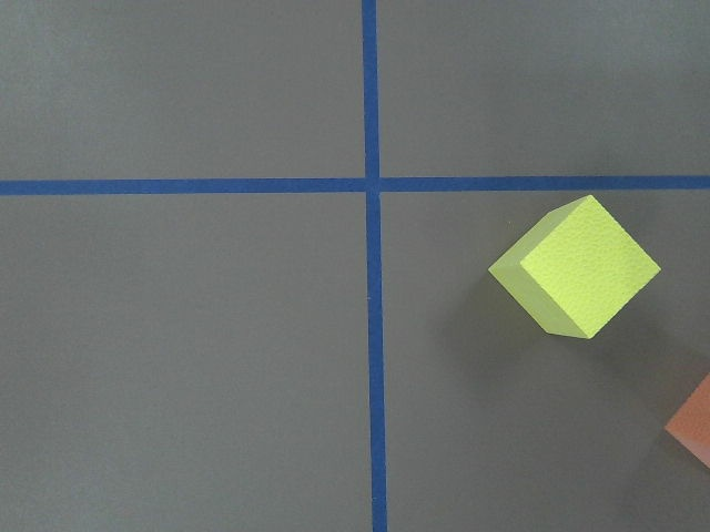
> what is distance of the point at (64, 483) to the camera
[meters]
0.342 meters
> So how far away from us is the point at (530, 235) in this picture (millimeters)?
341 millimeters
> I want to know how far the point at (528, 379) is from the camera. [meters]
0.358 meters
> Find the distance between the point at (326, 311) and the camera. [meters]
0.354 meters
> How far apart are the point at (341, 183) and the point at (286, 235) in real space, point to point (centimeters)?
5.2 centimeters
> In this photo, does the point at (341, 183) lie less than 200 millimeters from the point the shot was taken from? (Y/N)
N
